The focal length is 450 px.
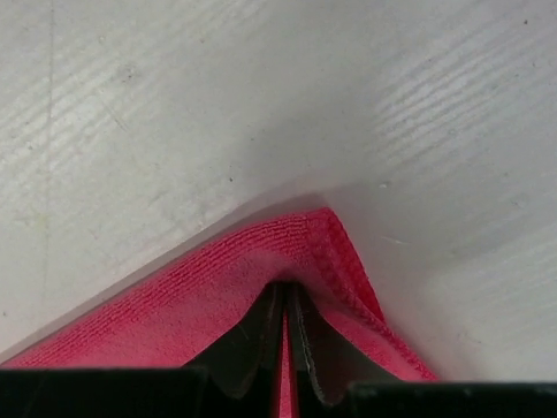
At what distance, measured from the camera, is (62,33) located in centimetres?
12.1

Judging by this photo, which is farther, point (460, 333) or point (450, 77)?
point (460, 333)

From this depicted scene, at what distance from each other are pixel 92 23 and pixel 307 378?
0.103m

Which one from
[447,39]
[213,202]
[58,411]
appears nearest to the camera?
[58,411]

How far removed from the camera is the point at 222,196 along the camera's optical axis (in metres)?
0.137

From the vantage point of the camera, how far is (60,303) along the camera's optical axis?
0.525 feet

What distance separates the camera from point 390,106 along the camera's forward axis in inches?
4.78

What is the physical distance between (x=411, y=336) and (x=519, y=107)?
0.081 metres

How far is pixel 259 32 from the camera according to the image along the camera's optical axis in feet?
0.382

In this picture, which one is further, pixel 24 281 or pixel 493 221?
pixel 24 281

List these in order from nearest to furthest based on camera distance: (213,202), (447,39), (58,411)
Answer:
(58,411), (447,39), (213,202)

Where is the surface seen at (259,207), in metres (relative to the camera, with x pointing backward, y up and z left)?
(-0.137, 0.000, 0.006)

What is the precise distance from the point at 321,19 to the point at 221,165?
0.047 meters

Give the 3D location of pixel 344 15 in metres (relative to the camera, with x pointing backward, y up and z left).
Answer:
(-0.113, 0.047, -0.016)

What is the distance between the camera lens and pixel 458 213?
0.133 metres

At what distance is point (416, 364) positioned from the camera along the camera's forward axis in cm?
15.4

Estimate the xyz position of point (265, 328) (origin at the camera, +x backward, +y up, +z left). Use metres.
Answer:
(-0.100, -0.027, 0.003)

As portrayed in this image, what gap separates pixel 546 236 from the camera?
13.4cm

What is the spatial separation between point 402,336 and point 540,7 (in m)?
0.105

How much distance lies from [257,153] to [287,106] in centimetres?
1.6

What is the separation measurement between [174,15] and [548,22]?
91 mm

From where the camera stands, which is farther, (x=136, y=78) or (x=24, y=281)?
(x=24, y=281)

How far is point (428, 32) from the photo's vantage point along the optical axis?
11.3 cm
